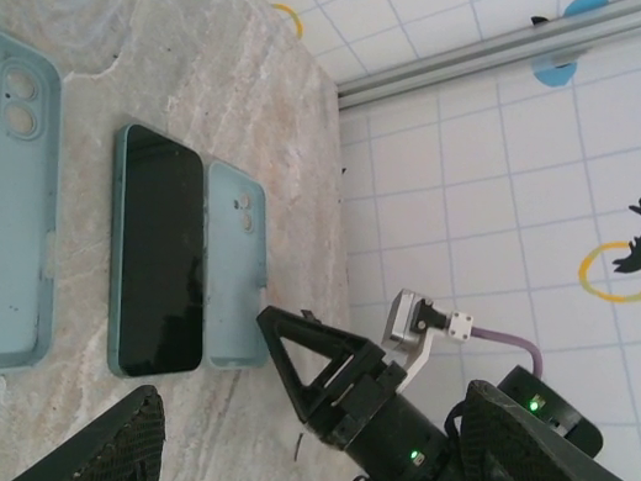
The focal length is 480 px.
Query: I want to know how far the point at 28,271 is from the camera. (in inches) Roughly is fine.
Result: Around 9in.
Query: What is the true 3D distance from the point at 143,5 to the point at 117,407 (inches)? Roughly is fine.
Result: Around 12in.
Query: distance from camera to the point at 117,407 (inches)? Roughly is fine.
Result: Around 3in.
